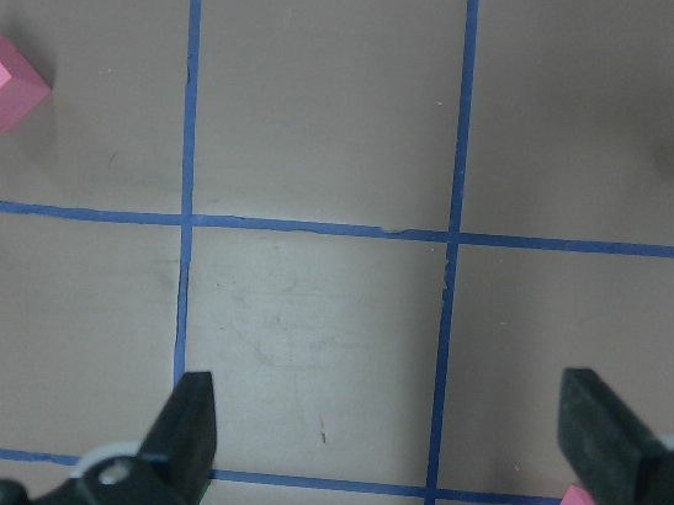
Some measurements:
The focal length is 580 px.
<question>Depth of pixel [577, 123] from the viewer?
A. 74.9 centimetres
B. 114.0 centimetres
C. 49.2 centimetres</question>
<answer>C</answer>
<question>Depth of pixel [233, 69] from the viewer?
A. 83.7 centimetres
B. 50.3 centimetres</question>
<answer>B</answer>
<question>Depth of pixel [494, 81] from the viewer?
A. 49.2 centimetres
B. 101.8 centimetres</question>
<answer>A</answer>
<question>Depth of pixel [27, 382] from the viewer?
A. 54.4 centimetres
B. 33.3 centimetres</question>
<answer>A</answer>
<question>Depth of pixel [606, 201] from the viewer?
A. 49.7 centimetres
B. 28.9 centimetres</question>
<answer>A</answer>
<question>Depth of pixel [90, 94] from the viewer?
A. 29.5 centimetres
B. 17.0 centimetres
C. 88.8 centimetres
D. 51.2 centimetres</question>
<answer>D</answer>
